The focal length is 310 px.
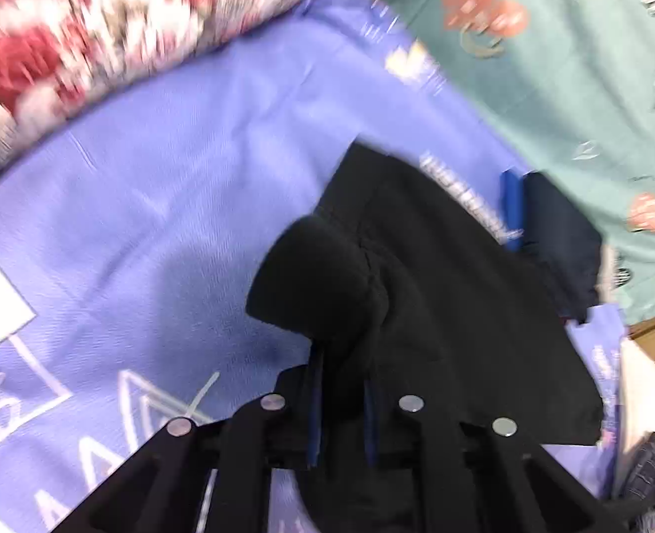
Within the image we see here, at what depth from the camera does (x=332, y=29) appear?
1.179 feet

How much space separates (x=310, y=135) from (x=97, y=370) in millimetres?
269

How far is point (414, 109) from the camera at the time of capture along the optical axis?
0.37m

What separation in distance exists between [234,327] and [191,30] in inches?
10.62

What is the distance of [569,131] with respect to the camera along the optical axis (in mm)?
398

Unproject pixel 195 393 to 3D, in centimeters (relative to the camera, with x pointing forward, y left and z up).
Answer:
(15.8, 7.8, -7.4)

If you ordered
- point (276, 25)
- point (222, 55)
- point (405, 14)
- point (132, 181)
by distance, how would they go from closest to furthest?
1. point (132, 181)
2. point (222, 55)
3. point (276, 25)
4. point (405, 14)

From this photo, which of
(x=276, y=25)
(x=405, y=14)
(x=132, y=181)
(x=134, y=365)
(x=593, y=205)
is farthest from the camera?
(x=593, y=205)

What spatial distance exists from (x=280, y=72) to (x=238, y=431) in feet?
1.17

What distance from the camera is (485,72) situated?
408 millimetres

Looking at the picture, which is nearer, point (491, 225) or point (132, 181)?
point (132, 181)

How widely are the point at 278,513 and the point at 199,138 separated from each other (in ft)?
0.92

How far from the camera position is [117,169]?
0.18 m

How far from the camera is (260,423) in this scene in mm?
69

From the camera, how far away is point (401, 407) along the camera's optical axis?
0.238 feet

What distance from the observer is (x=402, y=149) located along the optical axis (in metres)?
0.33

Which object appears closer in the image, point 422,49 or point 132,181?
point 132,181

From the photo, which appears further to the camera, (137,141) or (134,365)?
(137,141)

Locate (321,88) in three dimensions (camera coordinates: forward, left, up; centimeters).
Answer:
(31.4, 0.8, 20.7)

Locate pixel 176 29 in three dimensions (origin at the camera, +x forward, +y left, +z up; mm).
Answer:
(188, 138, 212)

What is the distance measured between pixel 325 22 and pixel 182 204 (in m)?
0.37

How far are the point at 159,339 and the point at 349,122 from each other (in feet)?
0.93

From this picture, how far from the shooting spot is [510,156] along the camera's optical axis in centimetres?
47.3
